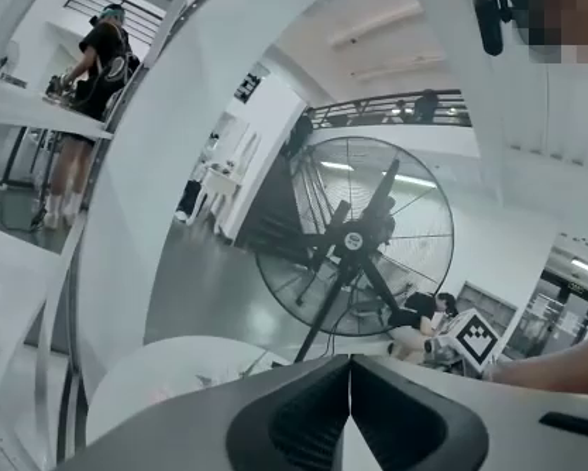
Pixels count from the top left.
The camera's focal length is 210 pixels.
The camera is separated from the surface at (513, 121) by 126 centimeters.
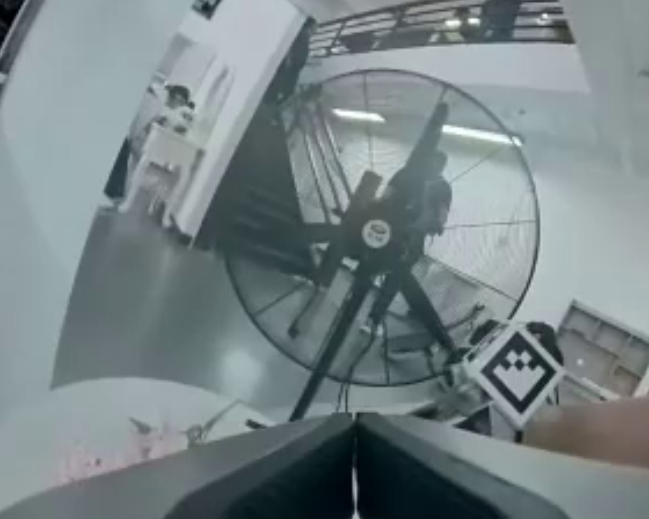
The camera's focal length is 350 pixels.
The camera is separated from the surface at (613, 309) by 251 centimeters.
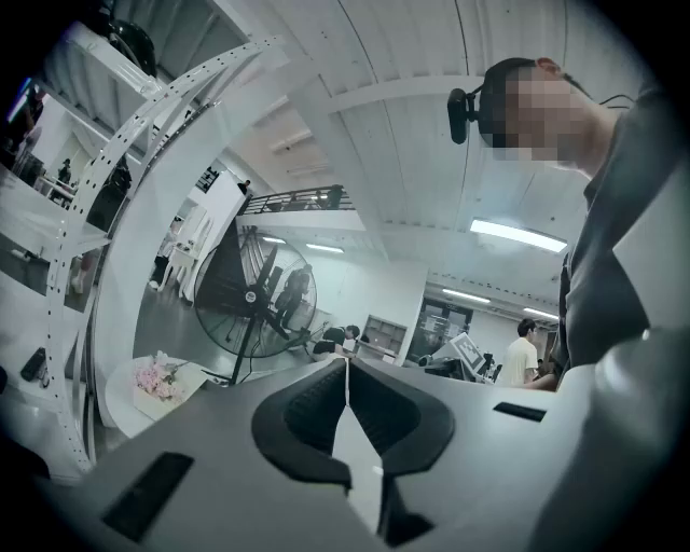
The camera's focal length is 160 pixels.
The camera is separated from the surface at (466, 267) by 306 centimeters.
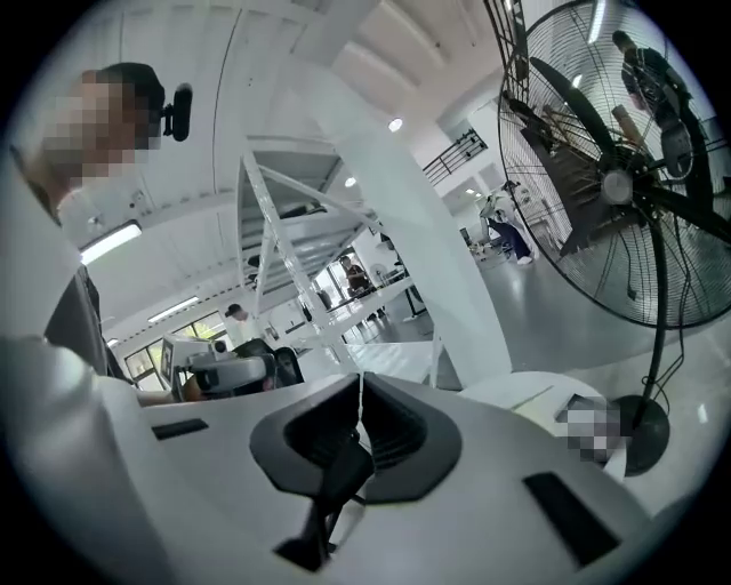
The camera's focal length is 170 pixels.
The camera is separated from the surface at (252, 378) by 15 centimeters.
